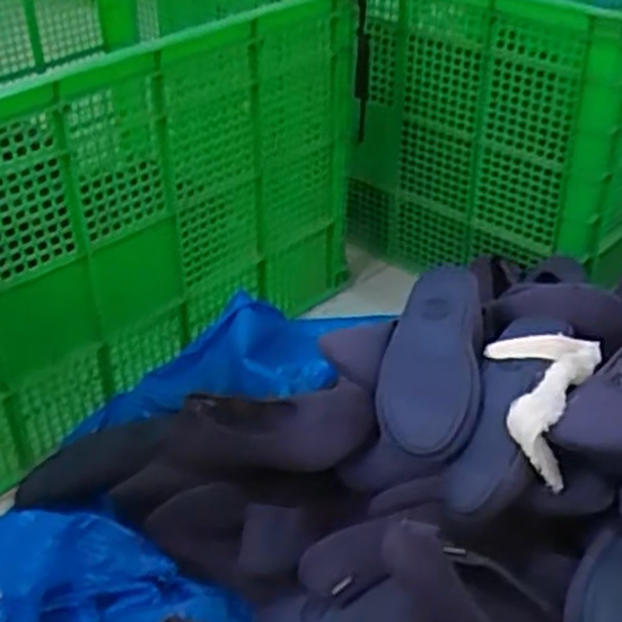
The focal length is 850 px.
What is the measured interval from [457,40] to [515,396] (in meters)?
0.665

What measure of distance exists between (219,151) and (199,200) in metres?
0.074

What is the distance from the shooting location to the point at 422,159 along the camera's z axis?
145.1 centimetres

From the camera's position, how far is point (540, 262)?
1361 mm

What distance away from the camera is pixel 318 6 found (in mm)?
1199

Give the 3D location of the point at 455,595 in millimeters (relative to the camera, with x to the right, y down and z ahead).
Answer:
(132, 259, 793)

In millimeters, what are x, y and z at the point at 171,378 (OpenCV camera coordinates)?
(-211, 101, 1284)

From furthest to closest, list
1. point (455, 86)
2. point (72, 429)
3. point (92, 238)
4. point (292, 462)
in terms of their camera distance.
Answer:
point (455, 86) > point (72, 429) > point (92, 238) > point (292, 462)

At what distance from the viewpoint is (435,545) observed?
784mm

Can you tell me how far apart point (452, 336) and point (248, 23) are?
50.5 centimetres

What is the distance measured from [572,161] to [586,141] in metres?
0.046

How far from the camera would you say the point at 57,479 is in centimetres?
117.5

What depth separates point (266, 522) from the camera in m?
0.970

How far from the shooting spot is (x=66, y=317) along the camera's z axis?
111.9 cm

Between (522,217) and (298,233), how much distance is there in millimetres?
365

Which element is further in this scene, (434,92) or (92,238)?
(434,92)

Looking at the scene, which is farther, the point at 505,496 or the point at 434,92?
the point at 434,92

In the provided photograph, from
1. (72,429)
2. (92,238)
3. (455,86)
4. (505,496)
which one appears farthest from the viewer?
(455,86)

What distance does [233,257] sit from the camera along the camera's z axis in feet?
4.271

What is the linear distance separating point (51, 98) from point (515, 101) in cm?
67.7

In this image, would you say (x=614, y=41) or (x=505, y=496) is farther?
(x=614, y=41)

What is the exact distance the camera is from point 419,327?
90.9 cm

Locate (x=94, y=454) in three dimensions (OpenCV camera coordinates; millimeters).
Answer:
(-301, 198, 1187)
